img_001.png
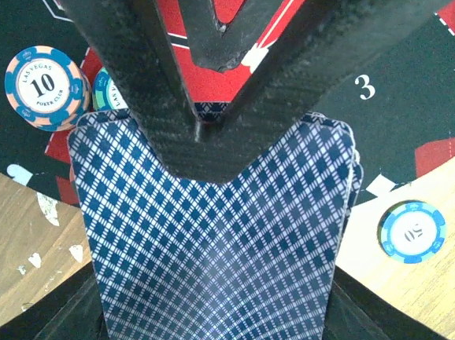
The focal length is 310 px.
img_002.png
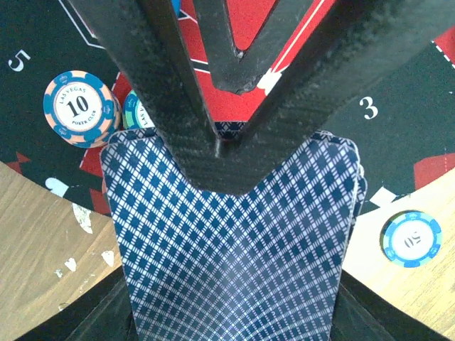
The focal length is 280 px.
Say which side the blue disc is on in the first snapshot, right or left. right
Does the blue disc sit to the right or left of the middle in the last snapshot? right
